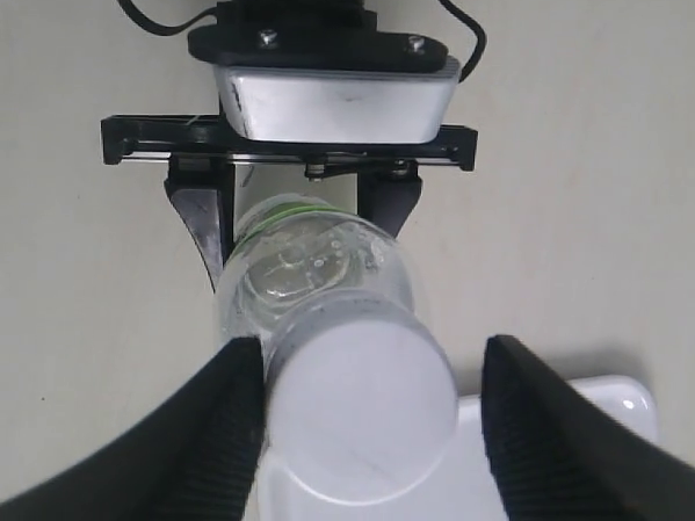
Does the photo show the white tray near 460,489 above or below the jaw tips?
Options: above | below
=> below
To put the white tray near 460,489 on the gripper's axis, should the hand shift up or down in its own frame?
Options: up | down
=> down
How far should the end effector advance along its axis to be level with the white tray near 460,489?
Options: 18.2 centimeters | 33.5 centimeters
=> 18.2 centimeters
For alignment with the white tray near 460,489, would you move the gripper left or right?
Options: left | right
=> right
